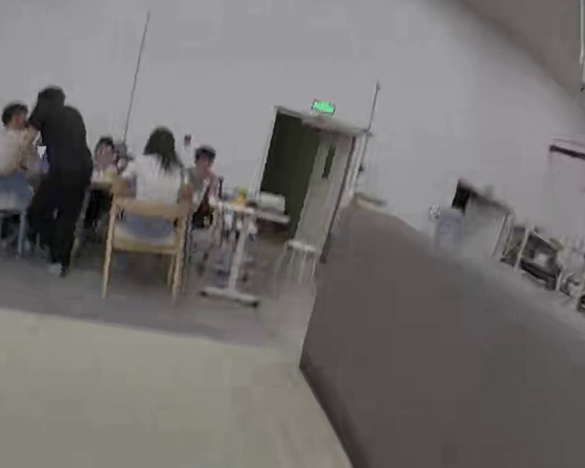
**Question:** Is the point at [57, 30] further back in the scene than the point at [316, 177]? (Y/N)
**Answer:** N

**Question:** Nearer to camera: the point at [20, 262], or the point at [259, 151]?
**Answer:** the point at [20, 262]

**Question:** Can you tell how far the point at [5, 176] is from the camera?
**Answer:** 7.6 feet

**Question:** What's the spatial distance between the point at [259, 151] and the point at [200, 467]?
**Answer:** 18.2 feet

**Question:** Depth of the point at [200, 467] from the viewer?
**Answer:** 2.0 feet

